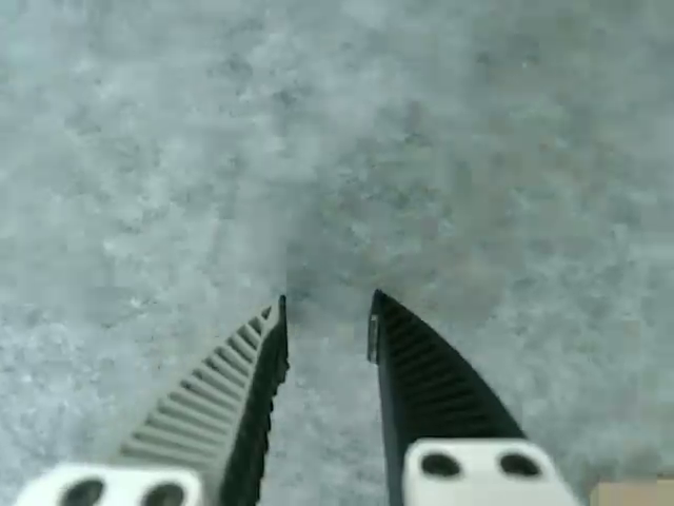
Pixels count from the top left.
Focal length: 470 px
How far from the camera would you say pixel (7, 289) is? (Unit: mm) Approx. 125 mm.
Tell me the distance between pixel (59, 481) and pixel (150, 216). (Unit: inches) Approx. 2.5 in.
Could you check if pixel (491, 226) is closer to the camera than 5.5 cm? No.
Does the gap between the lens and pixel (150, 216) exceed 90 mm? Yes.
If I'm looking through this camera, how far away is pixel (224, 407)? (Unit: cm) Approx. 8.9 cm.
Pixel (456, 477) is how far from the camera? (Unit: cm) Approx. 7.3 cm.
